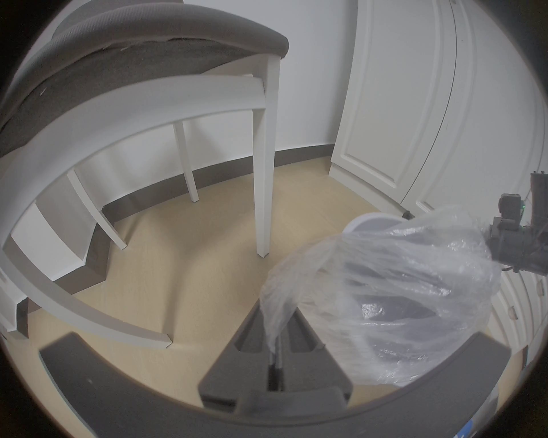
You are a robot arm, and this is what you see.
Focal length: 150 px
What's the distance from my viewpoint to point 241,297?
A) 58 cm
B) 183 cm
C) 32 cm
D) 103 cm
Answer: C
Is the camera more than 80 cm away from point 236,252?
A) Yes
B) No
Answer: B
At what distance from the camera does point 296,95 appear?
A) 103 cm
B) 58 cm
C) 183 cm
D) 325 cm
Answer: B
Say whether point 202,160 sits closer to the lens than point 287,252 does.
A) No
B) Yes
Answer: A
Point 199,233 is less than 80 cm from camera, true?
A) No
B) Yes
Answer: B
